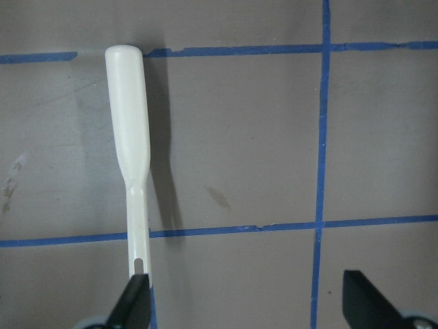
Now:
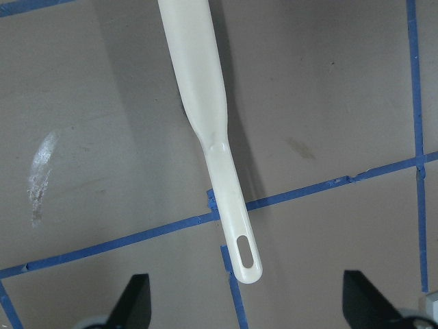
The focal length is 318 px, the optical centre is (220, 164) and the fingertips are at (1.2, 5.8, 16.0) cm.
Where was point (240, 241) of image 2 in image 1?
[136, 262]
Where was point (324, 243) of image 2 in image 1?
[228, 275]
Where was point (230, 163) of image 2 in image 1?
[142, 204]
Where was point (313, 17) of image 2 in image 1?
[240, 101]
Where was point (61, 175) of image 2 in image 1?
[29, 181]
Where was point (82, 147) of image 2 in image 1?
[47, 165]
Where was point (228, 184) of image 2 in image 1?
[137, 219]
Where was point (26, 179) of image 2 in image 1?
[3, 179]
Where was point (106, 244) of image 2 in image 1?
[54, 239]
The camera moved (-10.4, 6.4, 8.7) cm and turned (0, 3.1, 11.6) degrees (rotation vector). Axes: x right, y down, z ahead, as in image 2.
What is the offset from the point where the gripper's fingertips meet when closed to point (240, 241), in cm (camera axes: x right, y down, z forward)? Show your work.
Match in image 1: (136, 262)
Lens distortion: small
Without the rotation = (136, 262) rotated by (0, -3.1, -11.6) degrees = (139, 280)
Shift in x = 139 - 240 = -101 px
Pixels from centre = 139 - 220 = -81 px
Depth = (focal length * move right - pixels from centre * move ahead) / shift = (318 * (-10.4) - (-81) * 8.7) / (-101) = (-3307.2 - (-704.7)) / (-101) = -2602.5 / (-101) = 25.8 cm
Right of the camera = (x - centre x) * depth / focal length = (240 - 220) * 25.8 / 318 = 1.6 cm
Down from the camera = (y - centre y) * depth / focal length = (241 - 164) * 25.8 / 318 = 6.2 cm
Offset = (right, down, depth) - fingertips = (1.6, 6.2, 25.8) - (1.2, 5.8, 16.0) = (0.4, 0.4, 9.8) cm
Between the fingers? no
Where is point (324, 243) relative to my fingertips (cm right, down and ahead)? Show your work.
Match in image 1: (228, 275)
Lens distortion: small
Without the rotation = (228, 275) rotated by (0, -3.1, -11.6) degrees = (233, 273)
Shift in x = 233 - 324 = -91 px
Pixels from centre = 233 - 220 = 13 px
Depth = (focal length * move right - pixels from centre * move ahead) / shift = (318 * (-10.4) - 13 * 8.7) / (-91) = (-3307.2 - 113.1) / (-91) = -3420.3 / (-91) = 37.6 cm
Right of the camera = (x - centre x) * depth / focal length = (324 - 220) * 37.6 / 318 = 12.3 cm
Down from the camera = (y - centre y) * depth / focal length = (243 - 164) * 37.6 / 318 = 9.3 cm
Offset = (right, down, depth) - fingertips = (12.3, 9.3, 37.6) - (1.2, 5.8, 16.0) = (11.1, 3.5, 21.6) cm
Between the fingers? no
